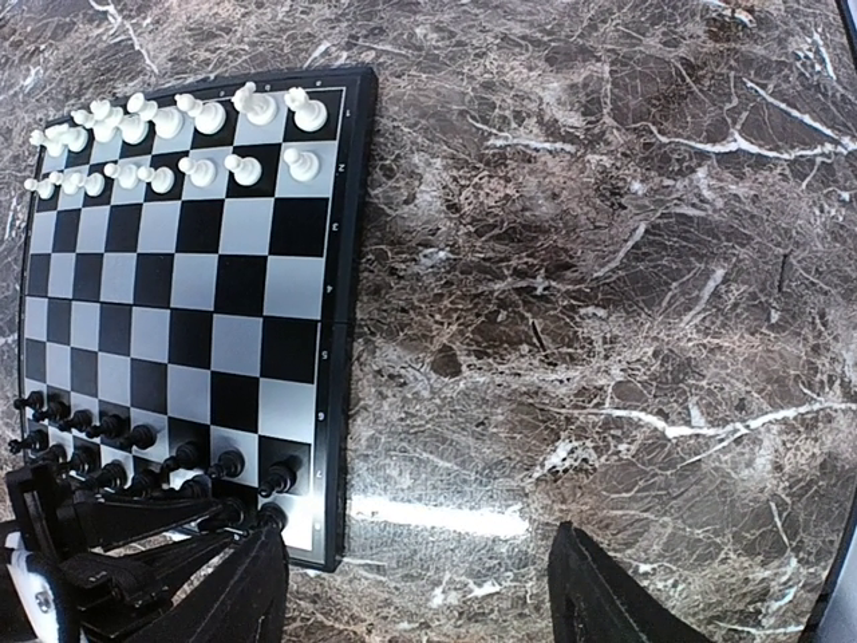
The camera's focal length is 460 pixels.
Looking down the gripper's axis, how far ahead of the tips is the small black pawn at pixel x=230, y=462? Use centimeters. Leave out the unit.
11.1
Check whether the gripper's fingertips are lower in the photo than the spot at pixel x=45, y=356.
yes
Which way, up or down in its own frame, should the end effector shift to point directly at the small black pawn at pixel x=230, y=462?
down
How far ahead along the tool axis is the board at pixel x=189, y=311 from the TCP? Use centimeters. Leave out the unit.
15.6
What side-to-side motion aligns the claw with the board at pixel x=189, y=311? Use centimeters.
13.0 left
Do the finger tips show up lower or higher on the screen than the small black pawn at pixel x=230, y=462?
lower
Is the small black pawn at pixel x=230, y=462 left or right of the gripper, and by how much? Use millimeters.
102 left
